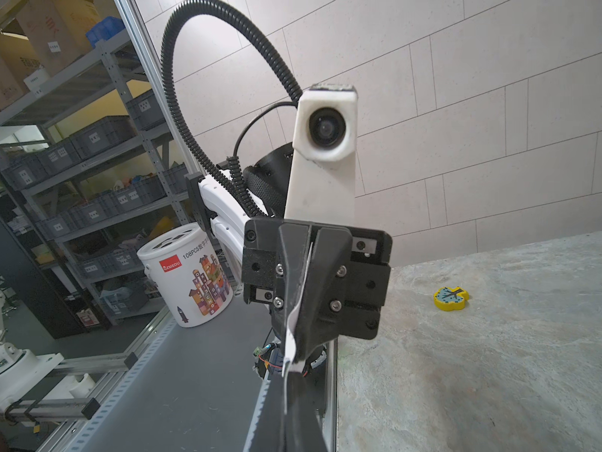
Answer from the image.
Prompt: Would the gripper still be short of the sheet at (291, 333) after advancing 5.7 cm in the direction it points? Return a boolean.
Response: false

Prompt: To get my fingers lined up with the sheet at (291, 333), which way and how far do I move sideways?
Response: My estimate is 0.3 cm right.

